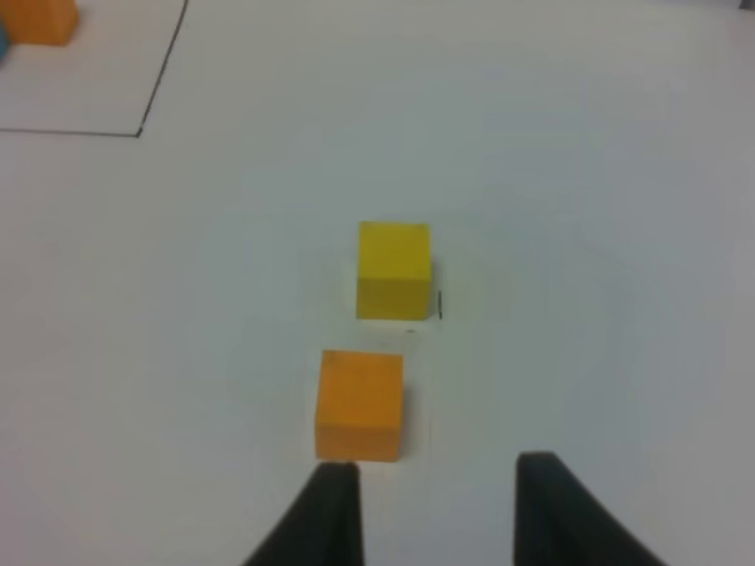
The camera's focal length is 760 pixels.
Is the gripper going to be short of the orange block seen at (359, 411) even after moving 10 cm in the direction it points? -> yes
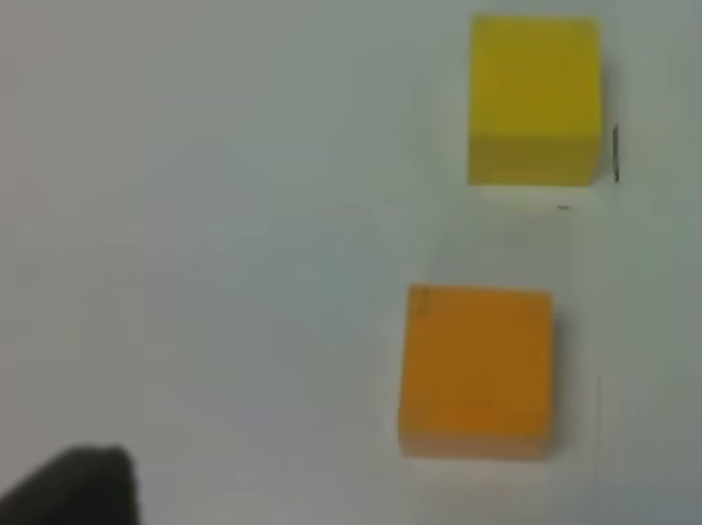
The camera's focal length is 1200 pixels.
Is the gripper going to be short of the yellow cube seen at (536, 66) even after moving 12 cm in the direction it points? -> yes
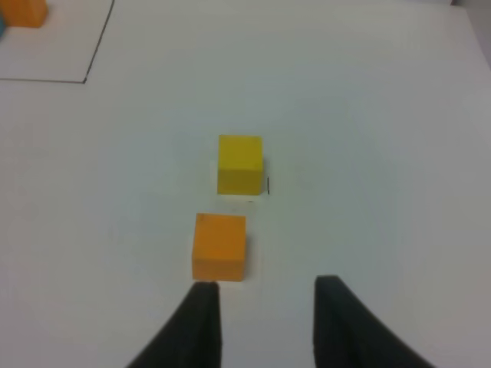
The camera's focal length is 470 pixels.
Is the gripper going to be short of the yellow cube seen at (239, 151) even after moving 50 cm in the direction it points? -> no
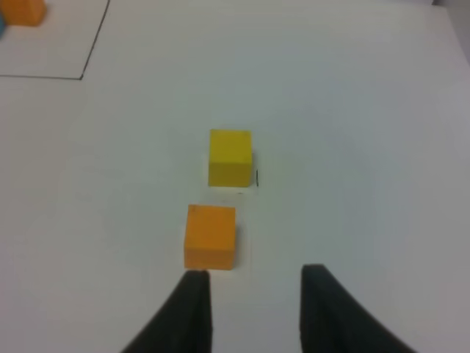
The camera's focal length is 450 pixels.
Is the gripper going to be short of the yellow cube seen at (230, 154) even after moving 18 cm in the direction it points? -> yes
